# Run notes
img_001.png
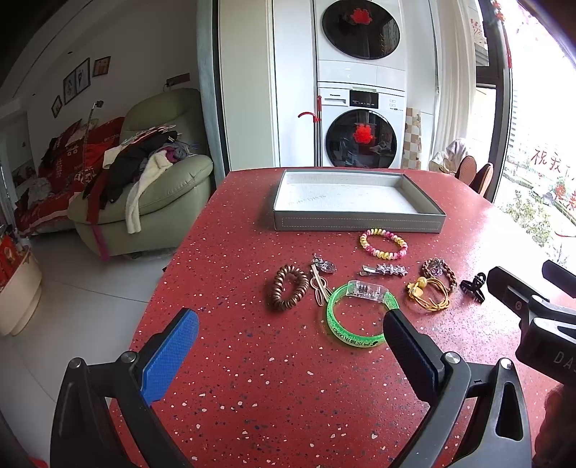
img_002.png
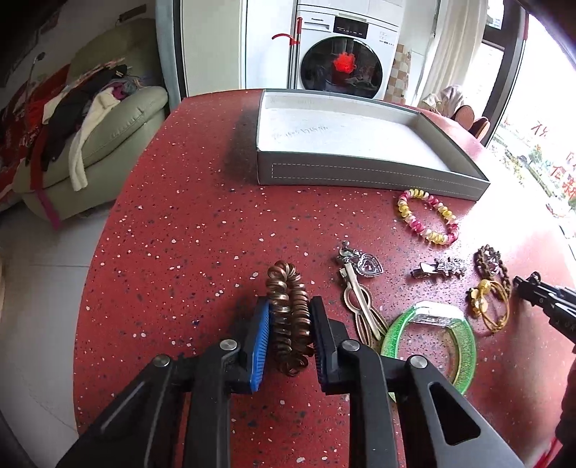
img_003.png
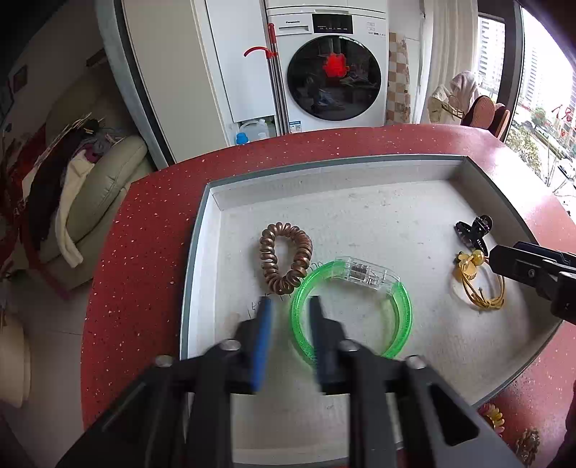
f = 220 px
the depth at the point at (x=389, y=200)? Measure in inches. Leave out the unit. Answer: 7.6
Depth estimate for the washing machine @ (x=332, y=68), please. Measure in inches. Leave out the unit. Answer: 32.1
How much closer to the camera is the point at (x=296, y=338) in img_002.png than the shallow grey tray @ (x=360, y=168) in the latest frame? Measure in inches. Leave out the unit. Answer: 3.7
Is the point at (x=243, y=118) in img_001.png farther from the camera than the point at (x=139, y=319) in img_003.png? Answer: yep
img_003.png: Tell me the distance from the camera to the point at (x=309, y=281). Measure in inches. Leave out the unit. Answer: 5.6
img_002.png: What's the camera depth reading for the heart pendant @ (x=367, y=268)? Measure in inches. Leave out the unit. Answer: 5.7
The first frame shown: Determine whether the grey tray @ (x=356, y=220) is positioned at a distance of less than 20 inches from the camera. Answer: yep
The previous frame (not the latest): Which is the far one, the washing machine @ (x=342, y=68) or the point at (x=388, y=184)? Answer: washing machine @ (x=342, y=68)
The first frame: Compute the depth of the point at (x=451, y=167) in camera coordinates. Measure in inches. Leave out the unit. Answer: 37.6
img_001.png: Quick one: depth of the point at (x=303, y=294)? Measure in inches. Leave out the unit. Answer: 8.6
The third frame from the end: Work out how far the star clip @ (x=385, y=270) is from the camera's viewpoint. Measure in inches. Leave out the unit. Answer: 9.9
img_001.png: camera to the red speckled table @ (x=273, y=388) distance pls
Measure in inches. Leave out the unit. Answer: 6.2
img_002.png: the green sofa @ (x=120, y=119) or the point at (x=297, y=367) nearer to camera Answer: point at (x=297, y=367)
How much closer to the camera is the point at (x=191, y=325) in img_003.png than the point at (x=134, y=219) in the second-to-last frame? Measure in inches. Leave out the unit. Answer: 2.0
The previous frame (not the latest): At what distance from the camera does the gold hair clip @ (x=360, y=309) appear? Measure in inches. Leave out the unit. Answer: 5.2
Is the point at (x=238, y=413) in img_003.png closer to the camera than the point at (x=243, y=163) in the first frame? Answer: yep
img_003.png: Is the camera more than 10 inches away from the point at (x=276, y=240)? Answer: nope
